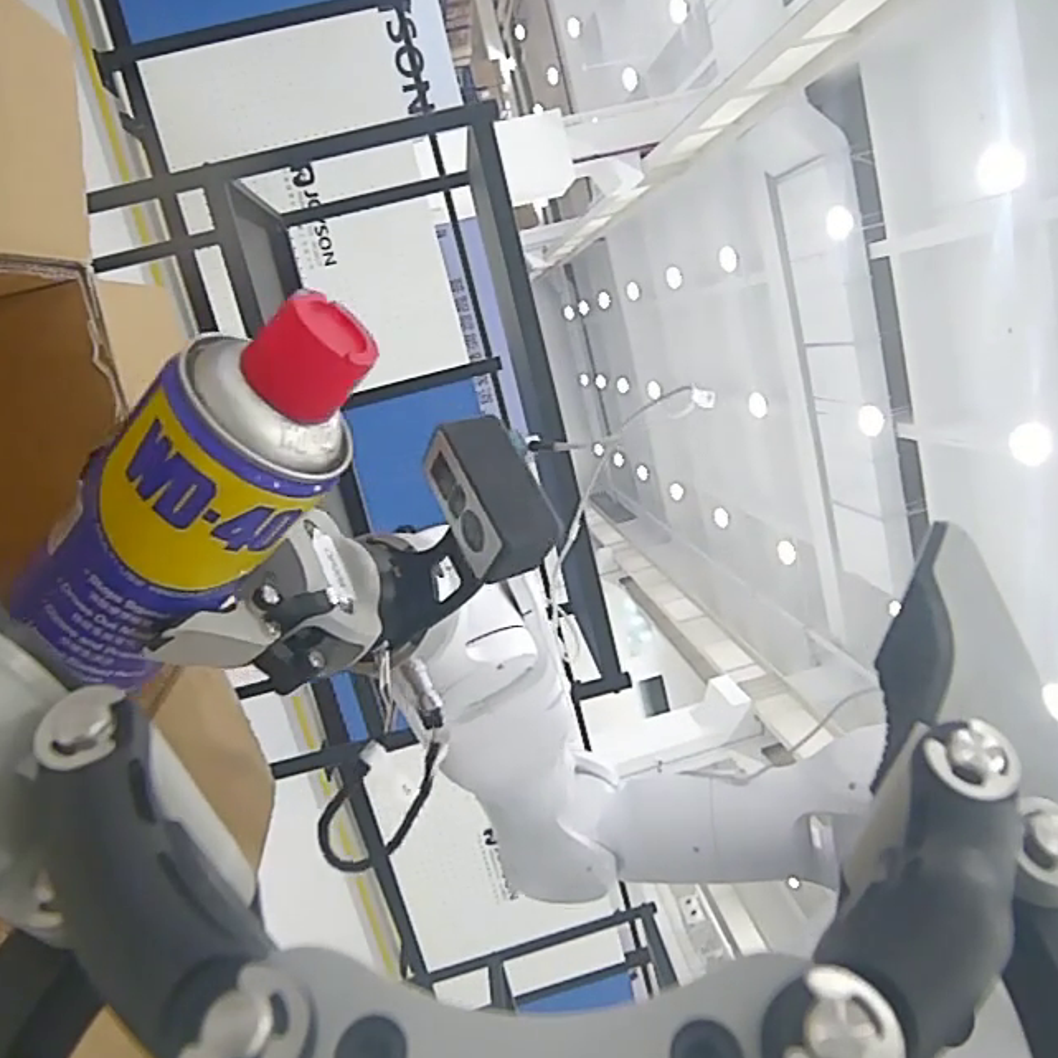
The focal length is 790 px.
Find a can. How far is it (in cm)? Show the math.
Position in the image: (235, 439)
Edges: (125, 416), (272, 549)
Size in pixels = sqrt((272 - 125)^2 + (549 - 416)^2) = 198 px
Real size: about 6.1 cm
Depth = focal length * real size / size in pixels = 790 * 6.1 / 198 = 24.3 cm
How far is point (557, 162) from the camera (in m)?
6.190
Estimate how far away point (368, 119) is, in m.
2.879
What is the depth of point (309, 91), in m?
2.830
